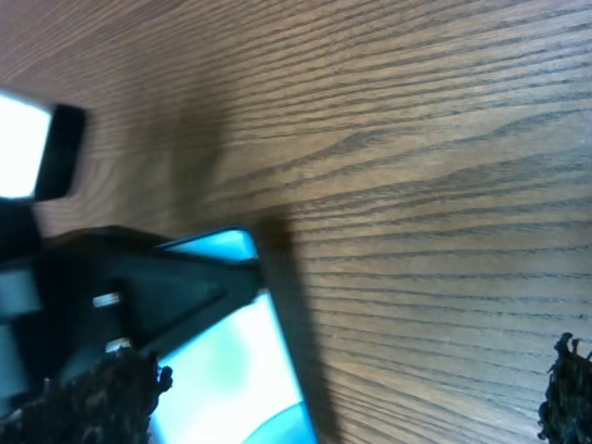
(1) Is the gripper going to be short of the phone at [241, 364] even after moving 6.1 cm in the direction it points? (yes/no)
Solution: yes
(2) My fingers vs the phone at [241, 364]: how far apart, left to right? I need it in cm.
Solution: left 6.0
